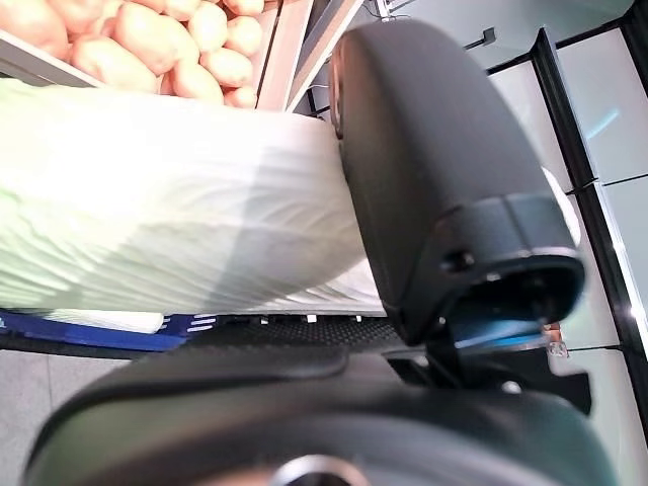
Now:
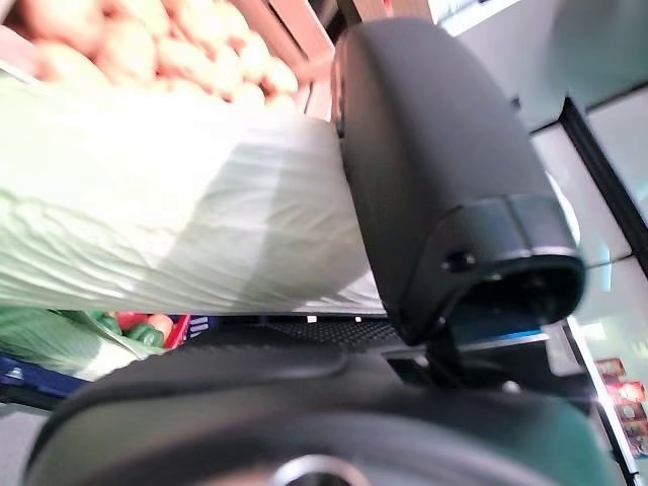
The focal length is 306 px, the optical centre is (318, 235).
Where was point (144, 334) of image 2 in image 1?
hidden
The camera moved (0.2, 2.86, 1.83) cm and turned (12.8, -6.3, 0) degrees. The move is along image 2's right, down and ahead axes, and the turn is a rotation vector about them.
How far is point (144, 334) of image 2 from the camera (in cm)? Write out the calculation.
Match in image 1: hidden, so can't triangulate
Estimated depth ≈ 55.3 cm
